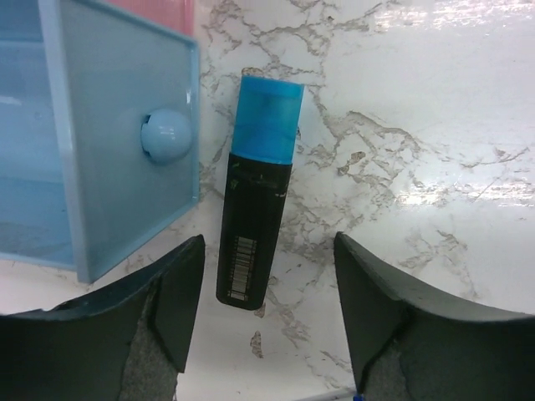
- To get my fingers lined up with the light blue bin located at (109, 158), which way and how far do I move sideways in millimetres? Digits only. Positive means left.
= 45
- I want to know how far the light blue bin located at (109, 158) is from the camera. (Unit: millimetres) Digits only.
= 94
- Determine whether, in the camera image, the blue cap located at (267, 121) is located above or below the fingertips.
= above
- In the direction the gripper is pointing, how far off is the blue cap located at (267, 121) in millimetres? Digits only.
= 27
